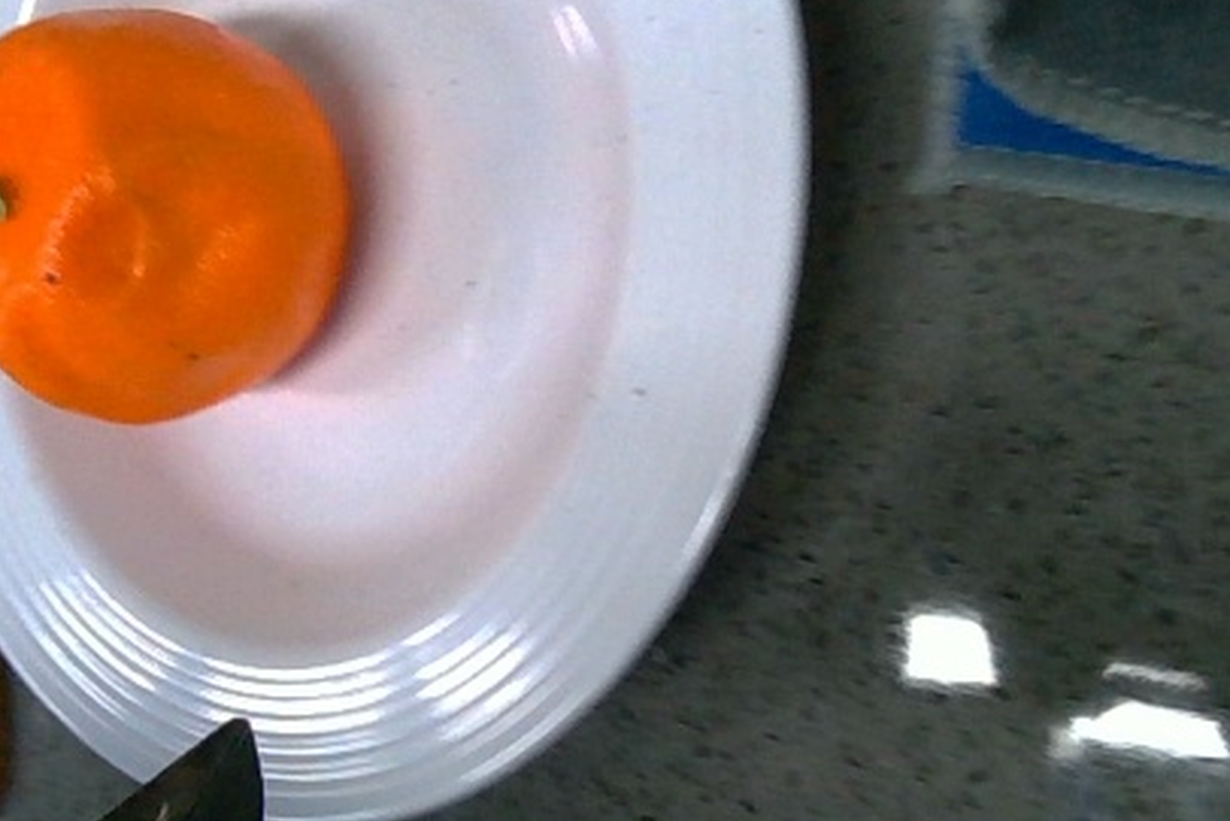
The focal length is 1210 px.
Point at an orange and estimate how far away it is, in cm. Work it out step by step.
Pixel: (134, 186)
Edges: (134, 10), (134, 422)
Size in the image = 422 - 10 = 412 px
Actual size ≈ 7.2 cm
Depth = focal length * actual size / size in the image = 1210 * 7.2 / 412 = 21.1 cm
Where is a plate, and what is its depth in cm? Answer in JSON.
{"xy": [404, 555], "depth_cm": 22.3}
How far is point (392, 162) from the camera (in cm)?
23.6
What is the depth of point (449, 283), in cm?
23.0
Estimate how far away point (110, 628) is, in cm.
24.2
